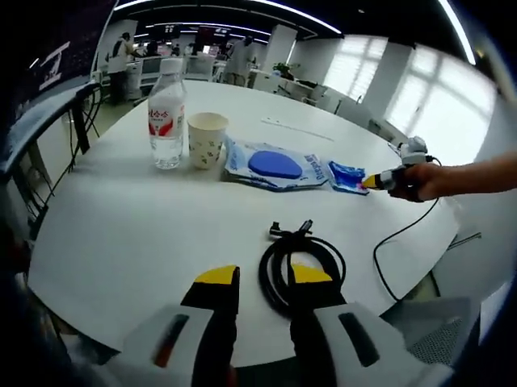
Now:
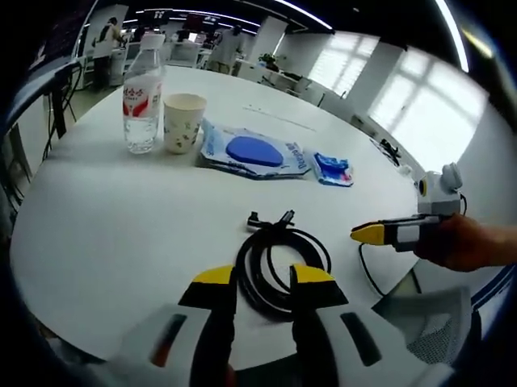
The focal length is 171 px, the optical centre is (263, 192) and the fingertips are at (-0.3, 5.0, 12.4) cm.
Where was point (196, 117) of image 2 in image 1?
[219, 136]
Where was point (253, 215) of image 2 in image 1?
[274, 225]
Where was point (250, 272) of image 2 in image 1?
[272, 278]
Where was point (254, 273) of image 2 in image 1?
[275, 279]
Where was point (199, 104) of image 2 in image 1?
[222, 124]
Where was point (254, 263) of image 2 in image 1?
[276, 269]
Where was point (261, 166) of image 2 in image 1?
[281, 179]
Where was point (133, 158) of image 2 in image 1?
[160, 173]
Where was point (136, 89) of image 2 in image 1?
[161, 111]
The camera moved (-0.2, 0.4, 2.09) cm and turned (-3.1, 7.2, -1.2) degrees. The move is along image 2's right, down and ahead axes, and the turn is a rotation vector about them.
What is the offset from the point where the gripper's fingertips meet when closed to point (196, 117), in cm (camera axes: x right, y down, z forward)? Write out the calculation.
Same point in image 1: (219, 136)
Lens distortion: too large to triangulate
Depth by eye ≈ 20.6 cm
Right of the camera ≈ -9.2 cm
Down from the camera ≈ -10.3 cm
Offset = (right, down, depth) − fingertips = (-9.2, -10.3, 20.6) − (-0.3, 5.0, 12.4) = (-8.9, -15.3, 8.2) cm
Between the fingers? no
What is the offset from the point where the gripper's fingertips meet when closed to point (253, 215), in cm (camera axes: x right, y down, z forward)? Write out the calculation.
Same point in image 1: (274, 225)
Lens distortion: small
Without the rotation = (274, 225) rotated by (3.1, -7.2, 1.2) degrees = (252, 215)
Shift in x = 252 − 253 = -1 px, too small to triangulate
Depth by eye ≈ 20.3 cm
Right of the camera = (x − centre x) × depth / focal length = (253 − 263) × 20.3 / 171 = -1.2 cm
Down from the camera = (y − centre y) × depth / focal length = (215 − 192) × 20.3 / 171 = 2.7 cm
Offset = (right, down, depth) − fingertips = (-1.2, 2.7, 20.3) − (-0.3, 5.0, 12.4) = (-0.9, -2.3, 7.9) cm
Between the fingers? no
